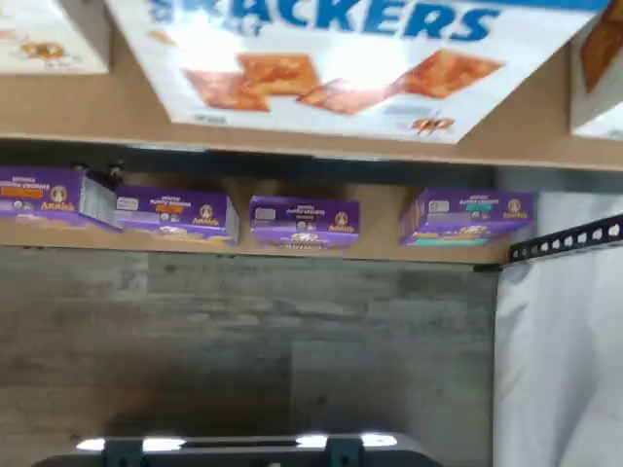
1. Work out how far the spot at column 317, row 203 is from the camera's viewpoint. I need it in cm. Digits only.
74.5
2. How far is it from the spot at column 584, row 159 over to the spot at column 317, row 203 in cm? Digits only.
47.1
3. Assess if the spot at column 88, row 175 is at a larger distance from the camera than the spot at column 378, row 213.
nope
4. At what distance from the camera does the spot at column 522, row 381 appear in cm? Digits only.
94.6
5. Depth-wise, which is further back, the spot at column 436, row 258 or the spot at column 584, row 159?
spot at column 436, row 258
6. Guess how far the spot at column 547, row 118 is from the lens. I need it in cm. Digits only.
29.5
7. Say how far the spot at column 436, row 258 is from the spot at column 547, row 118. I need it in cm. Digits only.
67.2
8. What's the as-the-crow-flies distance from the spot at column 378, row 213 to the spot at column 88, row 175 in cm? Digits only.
44.2
